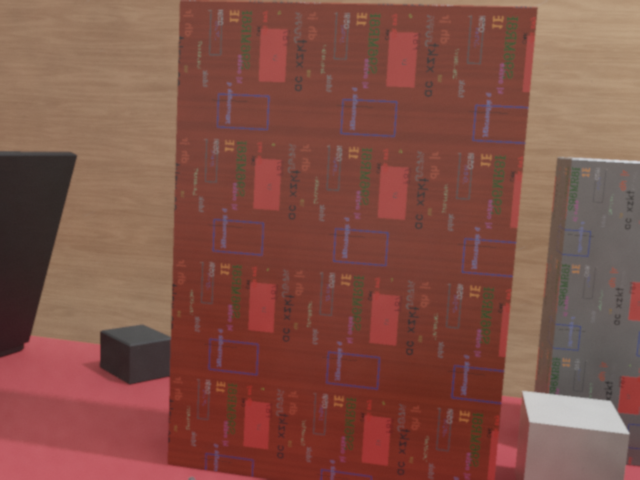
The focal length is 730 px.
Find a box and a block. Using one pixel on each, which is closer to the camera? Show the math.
Box: pixel (345, 236), depth ~ 41.8 cm
Block: pixel (135, 353), depth ~ 59.7 cm
Comparison: 41.8 < 59.7
Closer to the camera: box
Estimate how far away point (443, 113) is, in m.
0.40
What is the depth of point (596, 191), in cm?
47.5
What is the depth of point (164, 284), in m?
0.94
